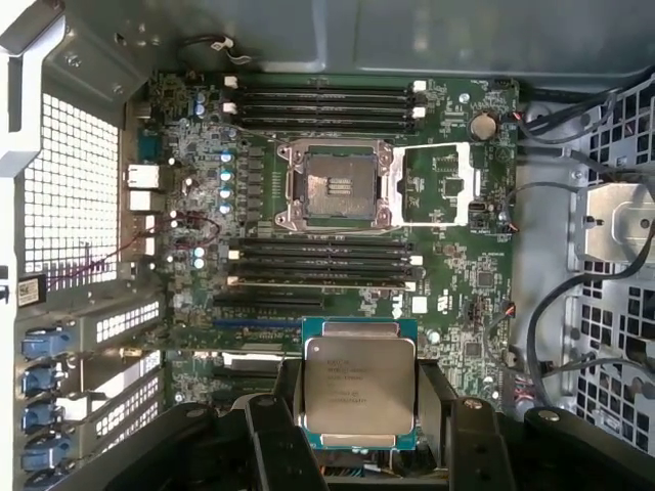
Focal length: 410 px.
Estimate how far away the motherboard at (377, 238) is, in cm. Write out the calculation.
True span: about 28.9 cm
Opposite edges: (157, 236), (510, 240)
Span in the image = sqrt((510 - 157)^2 + (240 - 236)^2) = 353 px
Depth = focal length * true span / span in the image = 410 * 28.9 / 353 = 33.6 cm
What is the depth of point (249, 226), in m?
0.332
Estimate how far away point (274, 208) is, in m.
0.331
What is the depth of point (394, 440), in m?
0.159
